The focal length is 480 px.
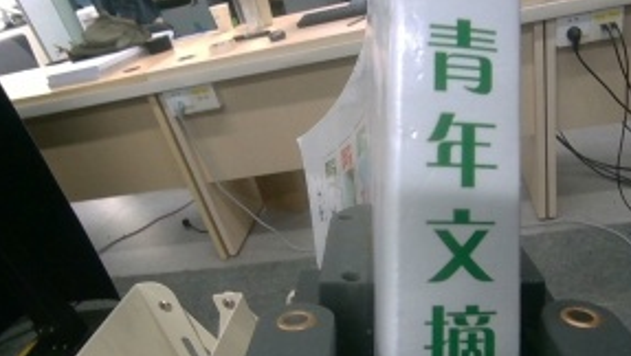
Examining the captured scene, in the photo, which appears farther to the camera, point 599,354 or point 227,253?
point 227,253

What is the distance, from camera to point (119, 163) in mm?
1758

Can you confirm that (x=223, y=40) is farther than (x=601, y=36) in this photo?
Yes

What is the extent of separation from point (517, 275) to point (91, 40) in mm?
2016

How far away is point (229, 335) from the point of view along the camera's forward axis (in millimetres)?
302

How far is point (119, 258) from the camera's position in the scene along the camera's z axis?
2115 mm

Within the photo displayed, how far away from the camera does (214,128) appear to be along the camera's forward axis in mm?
1626

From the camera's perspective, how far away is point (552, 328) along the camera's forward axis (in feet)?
0.213

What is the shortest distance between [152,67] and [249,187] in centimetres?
61.1

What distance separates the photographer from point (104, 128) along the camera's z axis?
1.691 meters

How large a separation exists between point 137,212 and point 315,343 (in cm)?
257.8

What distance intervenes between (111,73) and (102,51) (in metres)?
0.191

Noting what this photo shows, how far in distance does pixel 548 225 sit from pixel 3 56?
13.217 ft

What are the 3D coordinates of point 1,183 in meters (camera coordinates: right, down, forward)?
(-0.857, 0.019, 1.412)

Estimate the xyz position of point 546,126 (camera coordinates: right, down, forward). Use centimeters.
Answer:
(72.2, -16.3, 143.6)

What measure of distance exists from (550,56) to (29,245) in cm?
162.5

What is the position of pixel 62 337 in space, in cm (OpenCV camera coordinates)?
(-80.9, 51.7, 160.1)

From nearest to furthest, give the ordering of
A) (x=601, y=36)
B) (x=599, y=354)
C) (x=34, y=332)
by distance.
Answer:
(x=599, y=354)
(x=601, y=36)
(x=34, y=332)

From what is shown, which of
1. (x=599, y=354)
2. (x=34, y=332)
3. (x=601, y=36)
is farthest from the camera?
(x=34, y=332)

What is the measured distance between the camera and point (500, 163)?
64 mm

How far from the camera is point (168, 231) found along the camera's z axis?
220.7cm

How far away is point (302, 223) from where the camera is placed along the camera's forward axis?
1.975 metres

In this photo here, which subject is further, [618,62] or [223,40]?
[223,40]
